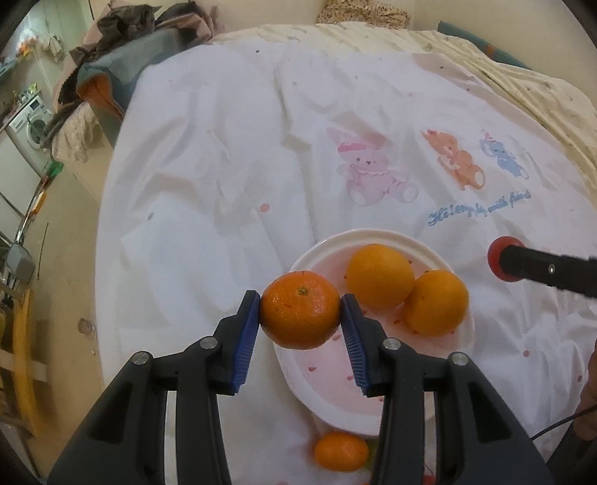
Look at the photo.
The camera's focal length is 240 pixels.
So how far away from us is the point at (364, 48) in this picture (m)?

0.585m

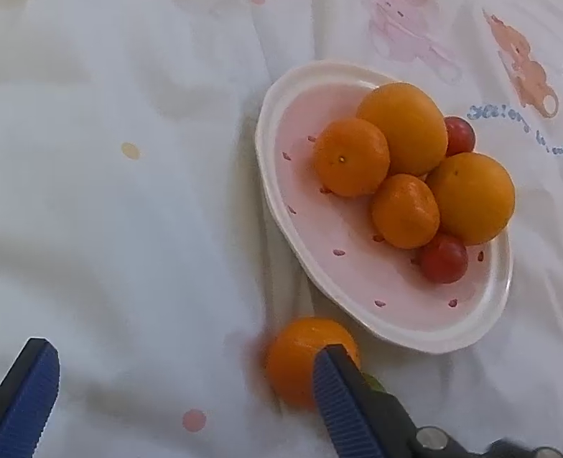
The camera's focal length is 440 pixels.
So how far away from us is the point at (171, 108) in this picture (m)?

0.227m

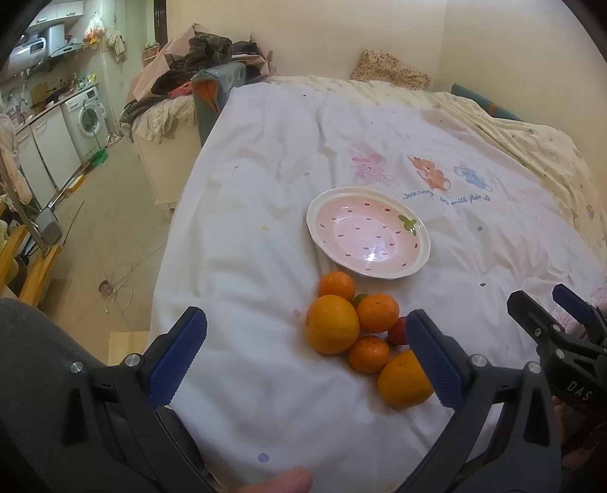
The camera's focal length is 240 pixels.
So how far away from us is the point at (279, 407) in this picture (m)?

0.182m

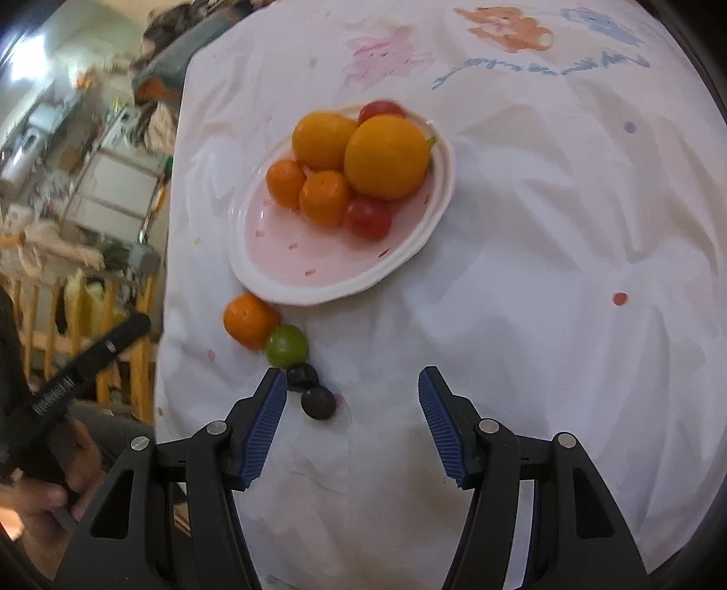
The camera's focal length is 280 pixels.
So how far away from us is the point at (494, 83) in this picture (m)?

0.150m

